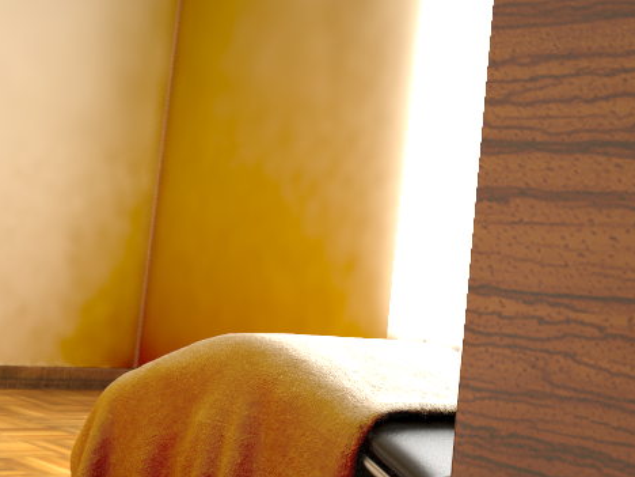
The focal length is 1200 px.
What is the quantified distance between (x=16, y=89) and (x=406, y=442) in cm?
367

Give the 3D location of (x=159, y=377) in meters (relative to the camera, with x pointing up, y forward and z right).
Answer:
(-0.28, 2.49, -0.32)

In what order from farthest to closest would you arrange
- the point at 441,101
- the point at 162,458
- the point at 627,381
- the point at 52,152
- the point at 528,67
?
1. the point at 52,152
2. the point at 441,101
3. the point at 162,458
4. the point at 528,67
5. the point at 627,381

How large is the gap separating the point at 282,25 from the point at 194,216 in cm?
100

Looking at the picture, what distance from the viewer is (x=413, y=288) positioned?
4.46 metres

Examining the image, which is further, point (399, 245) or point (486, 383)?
point (399, 245)

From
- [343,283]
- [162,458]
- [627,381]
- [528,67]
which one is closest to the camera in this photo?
[627,381]

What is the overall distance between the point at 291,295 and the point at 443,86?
1.17 m

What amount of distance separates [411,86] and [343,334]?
1026mm

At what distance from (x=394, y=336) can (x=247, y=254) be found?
1.02m

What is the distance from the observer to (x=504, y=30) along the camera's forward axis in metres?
0.25

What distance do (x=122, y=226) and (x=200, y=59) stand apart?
2.88 feet

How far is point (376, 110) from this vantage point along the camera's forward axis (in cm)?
482

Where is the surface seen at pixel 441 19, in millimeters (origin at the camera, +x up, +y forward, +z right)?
(826, 4482, 470)

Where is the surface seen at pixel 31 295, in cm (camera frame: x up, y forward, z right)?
(-25, 542, -128)

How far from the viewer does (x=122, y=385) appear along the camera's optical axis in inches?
102

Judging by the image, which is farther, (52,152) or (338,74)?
(52,152)

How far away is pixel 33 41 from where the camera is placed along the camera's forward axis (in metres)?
5.34

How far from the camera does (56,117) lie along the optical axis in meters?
5.44

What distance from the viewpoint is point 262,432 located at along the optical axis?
2.24 metres

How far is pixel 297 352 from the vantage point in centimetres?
228

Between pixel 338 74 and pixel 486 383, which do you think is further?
pixel 338 74

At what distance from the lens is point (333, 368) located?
225 centimetres
